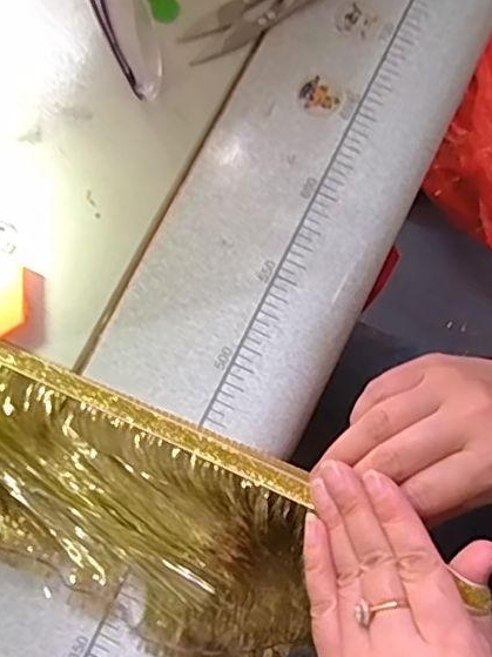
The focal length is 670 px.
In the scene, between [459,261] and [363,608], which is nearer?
[363,608]

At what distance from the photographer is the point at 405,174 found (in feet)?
1.19

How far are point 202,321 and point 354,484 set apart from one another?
11.3 centimetres

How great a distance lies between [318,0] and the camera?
0.38 meters

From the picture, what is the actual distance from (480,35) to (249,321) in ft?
0.71

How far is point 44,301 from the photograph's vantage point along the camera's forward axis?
1.148 ft

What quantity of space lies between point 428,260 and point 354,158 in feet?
2.47

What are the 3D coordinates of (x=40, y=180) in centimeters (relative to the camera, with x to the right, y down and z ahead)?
(-10.9, -7.8, 36.3)

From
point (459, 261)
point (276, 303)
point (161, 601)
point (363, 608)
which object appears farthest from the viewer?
point (459, 261)

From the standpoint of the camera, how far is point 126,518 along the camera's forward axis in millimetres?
315

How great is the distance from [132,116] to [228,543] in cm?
22.9

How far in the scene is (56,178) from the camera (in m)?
0.36

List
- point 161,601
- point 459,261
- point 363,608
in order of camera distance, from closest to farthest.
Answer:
point 363,608, point 161,601, point 459,261

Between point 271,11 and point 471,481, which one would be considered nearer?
point 471,481

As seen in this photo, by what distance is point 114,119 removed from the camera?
36.8 cm

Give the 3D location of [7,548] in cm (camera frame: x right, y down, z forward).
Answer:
(-10.9, 10.0, 30.9)

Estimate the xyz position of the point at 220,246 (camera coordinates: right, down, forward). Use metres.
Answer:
(-0.013, -0.043, 0.351)

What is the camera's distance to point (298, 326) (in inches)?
13.44

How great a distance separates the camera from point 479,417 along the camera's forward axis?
290mm

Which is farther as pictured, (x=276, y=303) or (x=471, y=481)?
(x=276, y=303)

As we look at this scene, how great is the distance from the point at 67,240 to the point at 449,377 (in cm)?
20.6

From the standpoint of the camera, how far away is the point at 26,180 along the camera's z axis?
36.3 centimetres

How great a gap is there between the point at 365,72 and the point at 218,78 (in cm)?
8.1
